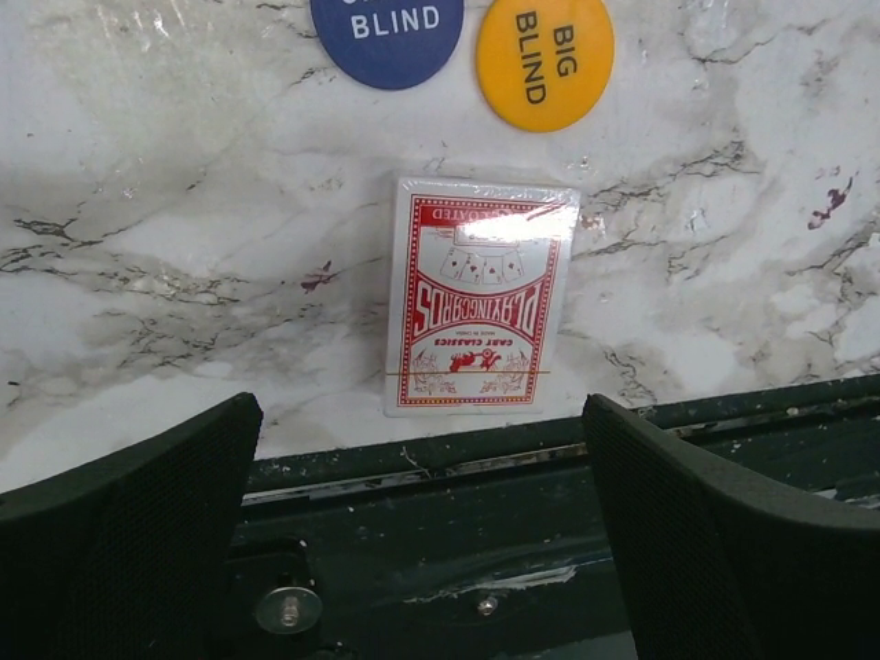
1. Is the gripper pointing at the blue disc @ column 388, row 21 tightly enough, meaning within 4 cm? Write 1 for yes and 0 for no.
0
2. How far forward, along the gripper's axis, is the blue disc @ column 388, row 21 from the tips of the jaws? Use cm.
10.3 cm
